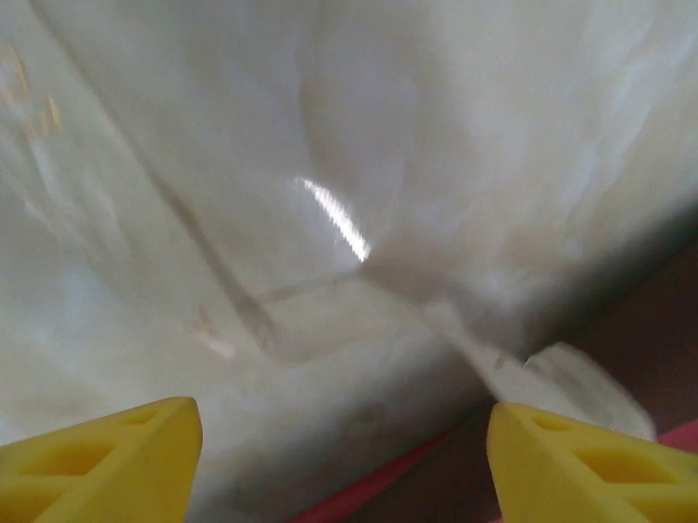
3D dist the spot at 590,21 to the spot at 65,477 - 15 cm.
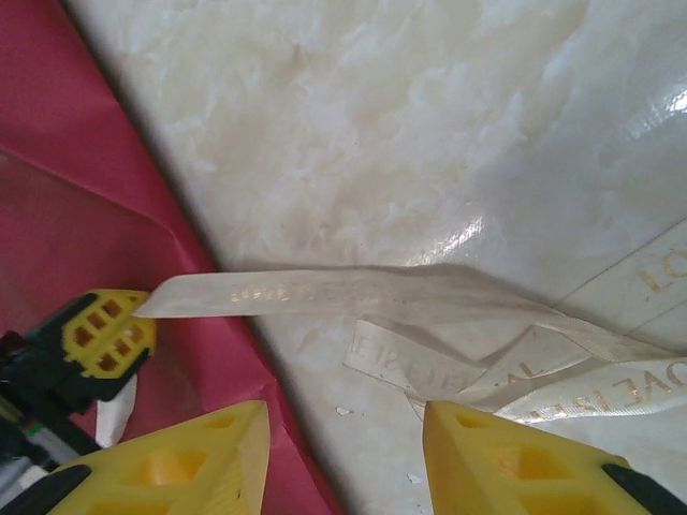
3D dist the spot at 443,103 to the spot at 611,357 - 12 cm.
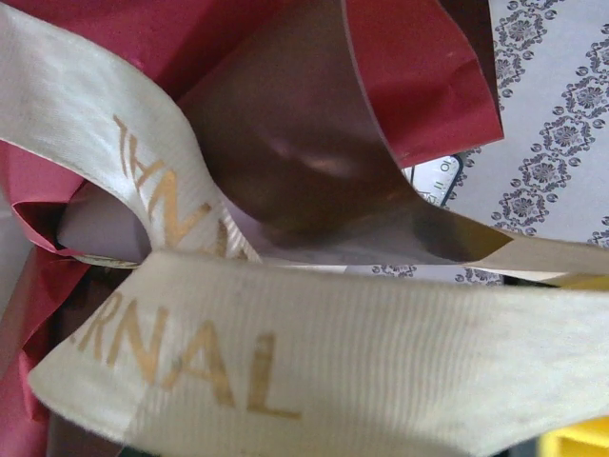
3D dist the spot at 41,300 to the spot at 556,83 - 69 cm.
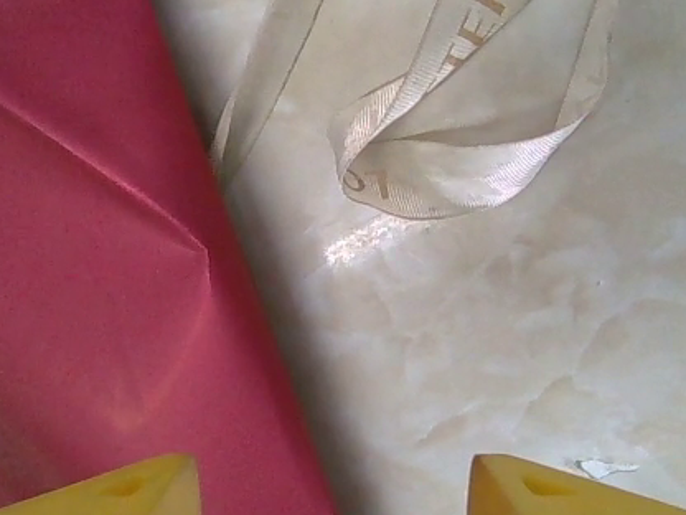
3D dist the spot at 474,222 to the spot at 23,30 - 14 cm.
